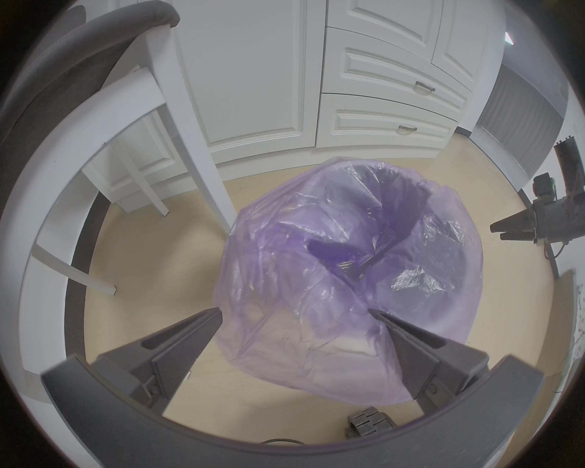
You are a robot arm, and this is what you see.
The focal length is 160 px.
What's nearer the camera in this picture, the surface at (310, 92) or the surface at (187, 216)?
surface at (310, 92)
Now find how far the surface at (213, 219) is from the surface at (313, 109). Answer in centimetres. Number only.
43.9
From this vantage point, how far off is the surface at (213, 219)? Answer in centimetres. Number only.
44.8
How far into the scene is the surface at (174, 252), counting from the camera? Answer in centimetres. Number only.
39.2
